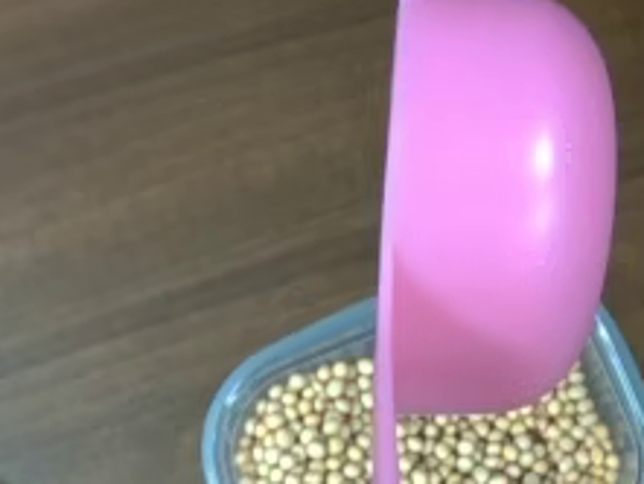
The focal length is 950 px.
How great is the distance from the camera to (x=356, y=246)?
44.2 cm

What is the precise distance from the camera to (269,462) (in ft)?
1.128

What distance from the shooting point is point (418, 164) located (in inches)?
4.45

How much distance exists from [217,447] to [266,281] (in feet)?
0.382

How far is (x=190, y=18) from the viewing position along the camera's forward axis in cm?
50.5

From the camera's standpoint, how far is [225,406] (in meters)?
0.347

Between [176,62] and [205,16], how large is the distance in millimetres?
30

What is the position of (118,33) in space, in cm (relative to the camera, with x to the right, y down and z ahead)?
(-10.3, -10.5, 50.9)

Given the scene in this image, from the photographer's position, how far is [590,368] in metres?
0.354

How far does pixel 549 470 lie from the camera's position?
0.352 meters

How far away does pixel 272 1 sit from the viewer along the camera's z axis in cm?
50.1

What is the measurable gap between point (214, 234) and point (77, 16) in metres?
0.149

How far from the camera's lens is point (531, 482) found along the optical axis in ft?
1.150

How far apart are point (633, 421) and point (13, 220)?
313mm

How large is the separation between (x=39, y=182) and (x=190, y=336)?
0.116m

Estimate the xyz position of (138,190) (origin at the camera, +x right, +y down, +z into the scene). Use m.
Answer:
(-0.088, -0.023, 0.473)

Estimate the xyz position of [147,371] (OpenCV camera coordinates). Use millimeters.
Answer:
(-79, 60, 438)
